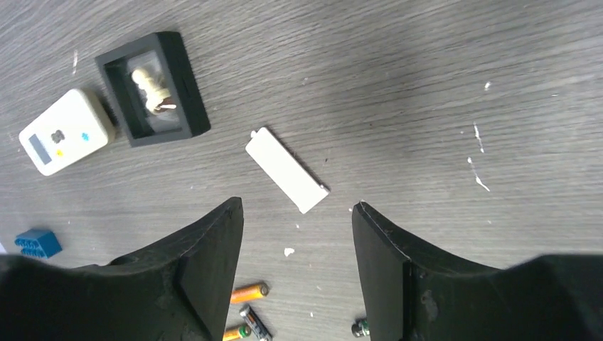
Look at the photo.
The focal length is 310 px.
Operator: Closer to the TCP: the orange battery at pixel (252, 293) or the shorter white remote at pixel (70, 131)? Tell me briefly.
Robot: It's the orange battery.
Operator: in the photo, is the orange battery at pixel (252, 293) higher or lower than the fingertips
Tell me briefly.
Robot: The orange battery at pixel (252, 293) is lower in the photo.
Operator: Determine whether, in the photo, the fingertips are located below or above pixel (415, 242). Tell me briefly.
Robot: The fingertips appear above pixel (415, 242) in the photo.
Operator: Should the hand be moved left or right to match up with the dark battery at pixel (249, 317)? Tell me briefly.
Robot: Easy: left.
